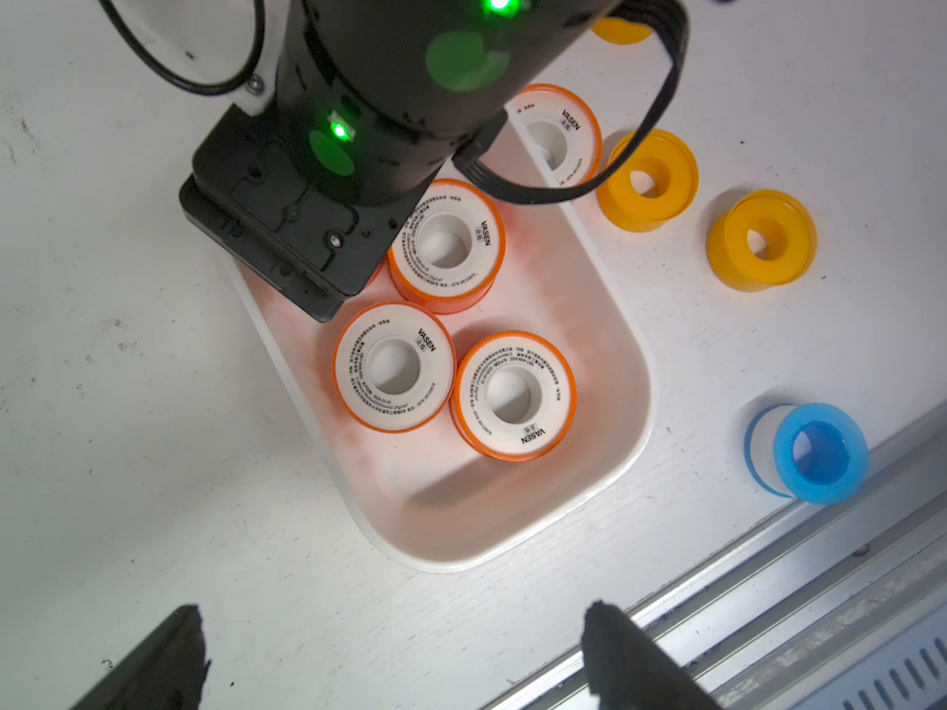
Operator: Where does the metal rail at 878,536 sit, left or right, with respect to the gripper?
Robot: right
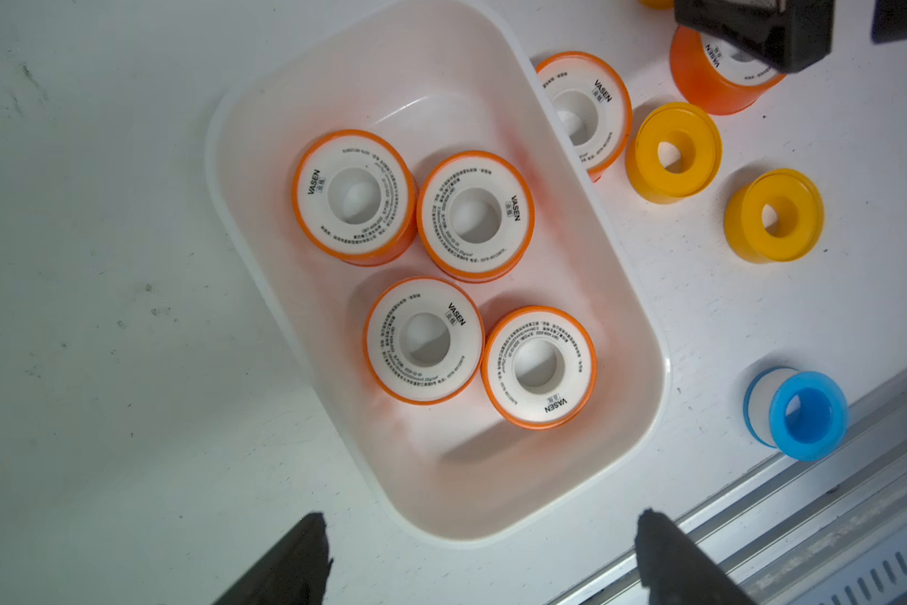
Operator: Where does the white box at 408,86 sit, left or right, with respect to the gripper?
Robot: left
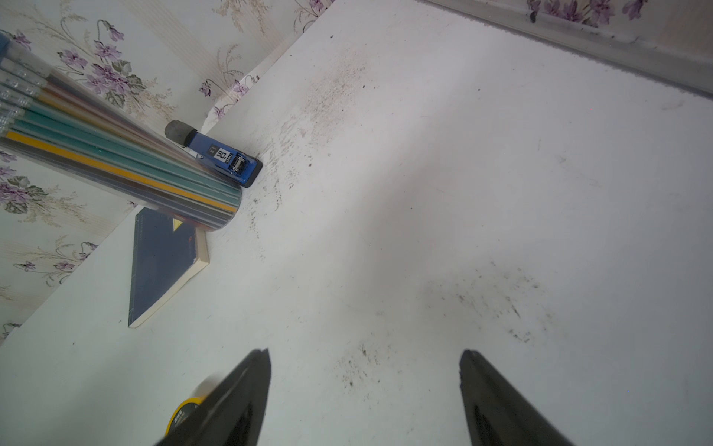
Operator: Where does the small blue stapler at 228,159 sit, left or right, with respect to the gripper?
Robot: left
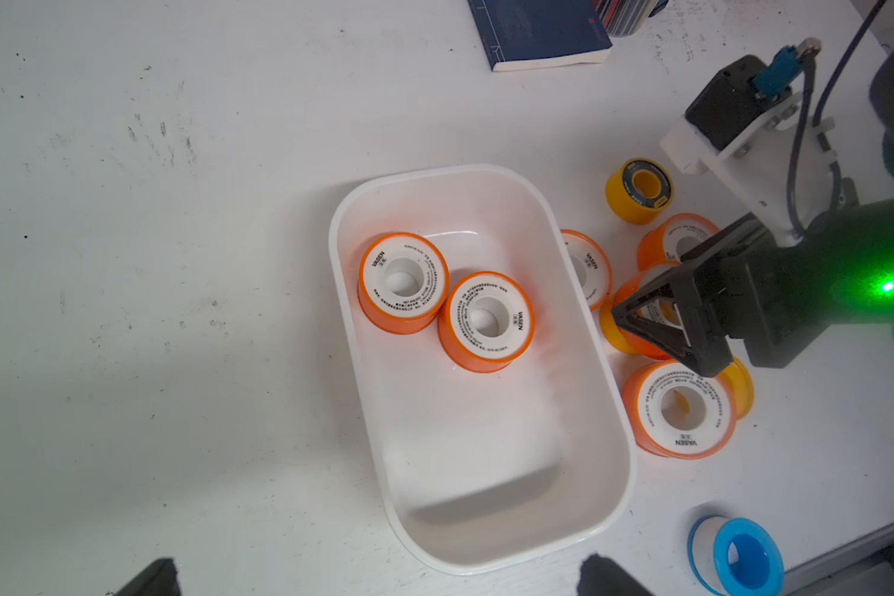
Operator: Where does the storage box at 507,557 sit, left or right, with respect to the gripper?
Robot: right
